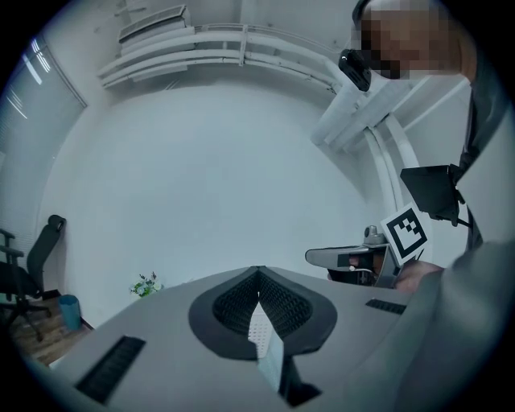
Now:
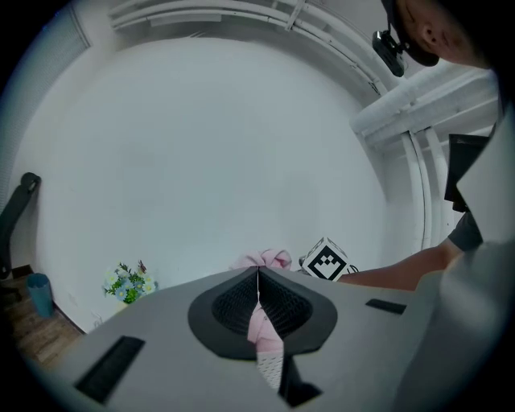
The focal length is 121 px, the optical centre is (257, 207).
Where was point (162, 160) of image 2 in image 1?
[160, 206]
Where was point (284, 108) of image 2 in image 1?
[240, 147]
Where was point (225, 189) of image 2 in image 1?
[200, 220]
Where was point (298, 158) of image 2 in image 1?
[253, 186]
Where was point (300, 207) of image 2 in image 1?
[257, 224]
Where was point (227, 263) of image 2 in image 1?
[206, 269]
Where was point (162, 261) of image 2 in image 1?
[166, 270]
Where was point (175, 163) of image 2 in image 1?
[168, 207]
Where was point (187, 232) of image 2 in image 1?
[179, 251]
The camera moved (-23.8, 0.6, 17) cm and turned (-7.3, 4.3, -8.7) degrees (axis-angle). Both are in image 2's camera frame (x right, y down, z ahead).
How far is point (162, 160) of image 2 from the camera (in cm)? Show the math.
Match in image 1: (160, 206)
Lens distortion: too large to triangulate
Depth ≈ 36.8 cm
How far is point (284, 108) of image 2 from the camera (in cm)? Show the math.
Match in image 1: (240, 147)
Lens distortion: too large to triangulate
Depth ≈ 52.7 cm
